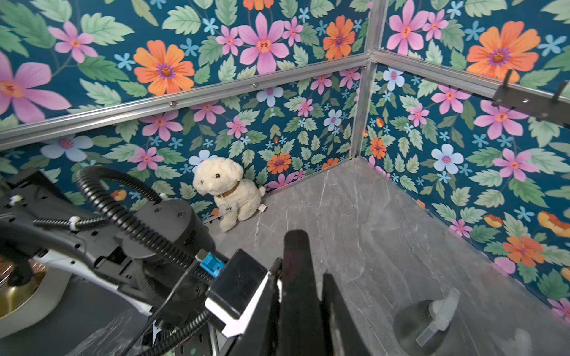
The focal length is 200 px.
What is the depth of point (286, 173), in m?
0.819
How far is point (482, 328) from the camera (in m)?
0.444
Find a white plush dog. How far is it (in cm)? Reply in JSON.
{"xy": [218, 174], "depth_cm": 58.5}
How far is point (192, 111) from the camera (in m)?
0.542
